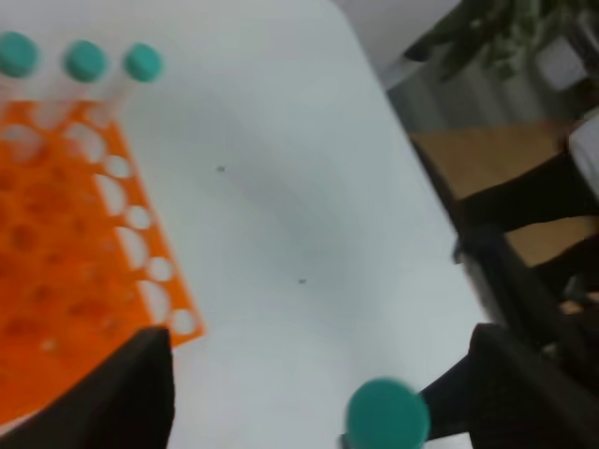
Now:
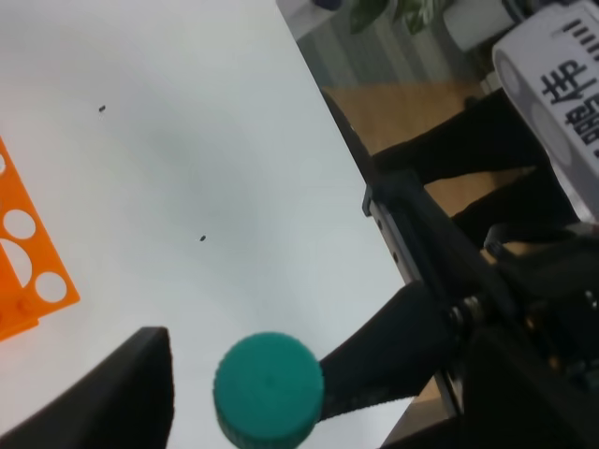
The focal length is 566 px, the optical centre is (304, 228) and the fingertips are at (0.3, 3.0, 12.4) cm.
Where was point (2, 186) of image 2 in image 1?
[149, 237]
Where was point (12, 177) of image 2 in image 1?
[156, 229]
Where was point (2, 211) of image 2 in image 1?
[149, 258]
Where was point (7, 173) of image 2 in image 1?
[152, 226]
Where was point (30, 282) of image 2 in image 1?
[167, 317]
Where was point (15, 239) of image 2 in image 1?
[157, 281]
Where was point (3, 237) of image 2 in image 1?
[148, 279]
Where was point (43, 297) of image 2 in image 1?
[177, 330]
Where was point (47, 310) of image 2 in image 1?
[180, 341]
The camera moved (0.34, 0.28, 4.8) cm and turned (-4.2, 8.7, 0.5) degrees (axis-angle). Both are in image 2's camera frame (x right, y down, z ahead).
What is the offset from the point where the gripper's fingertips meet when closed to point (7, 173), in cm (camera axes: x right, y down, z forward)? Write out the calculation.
Same point in image 1: (152, 226)
Lens distortion: small
Corrected for the turn = (152, 226) rotated by (4.2, -8.7, -0.5) degrees = (54, 185)
Shift in x = 54 - 7 = 47 px
Pixels from centre = 54 - 304 = -250 px
Depth = (focal length × move right - pixels from centre × move ahead) / shift = (566 × 0.34 - (-250) × 4.8) / 47 = (192.44 - (-1200)) / 47 = 1392.44 / 47 = 29.6 cm
Right of the camera ≈ -15.4 cm
Down from the camera ≈ -2.8 cm
Offset = (right, down, depth) - fingertips = (-15.4, -2.8, 29.6) - (0.3, 3.0, 12.4) = (-15.7, -5.8, 17.2) cm
Between the fingers? no
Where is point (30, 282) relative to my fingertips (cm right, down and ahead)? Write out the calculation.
Same point in image 1: (167, 317)
Lens distortion: small
Corrected for the turn = (167, 317) rotated by (4.2, -8.7, -0.5) degrees = (74, 280)
Shift in x = 74 - 30 = 44 px
Pixels from centre = 74 - 304 = -230 px
Depth = (focal length × move right - pixels from centre × move ahead) / shift = (566 × 0.34 - (-230) × 4.8) / 44 = (192.44 - (-1104)) / 44 = 1296.44 / 44 = 29.5 cm
Right of the camera ≈ -14.1 cm
Down from the camera ≈ 2.8 cm
Offset = (right, down, depth) - fingertips = (-14.1, 2.8, 29.5) - (0.3, 3.0, 12.4) = (-14.4, -0.2, 17.1) cm
Between the fingers? no
